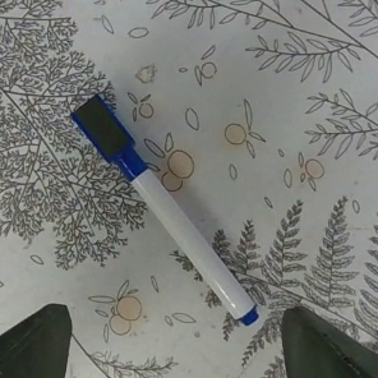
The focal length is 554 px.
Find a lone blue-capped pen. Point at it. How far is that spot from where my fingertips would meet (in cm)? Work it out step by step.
Where the fingertips would meet: pixel (174, 319), depth ≈ 14.9 cm
Lone blue-capped pen: pixel (168, 213), depth ≈ 20.8 cm
Forward = object depth - fingertip depth = 20.8 - 14.9 = 5.9 cm
Right of the fingertips ≈ -0.3 cm
Down from the fingertips ≈ -3.2 cm
Straight-line distance = sqrt(forward^2 + right^2 + down^2) = sqrt(5.9^2 + (-0.3)^2 + (-3.2)^2) = 6.7 cm
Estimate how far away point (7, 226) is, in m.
0.22
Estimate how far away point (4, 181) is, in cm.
21.4
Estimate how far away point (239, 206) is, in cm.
21.7
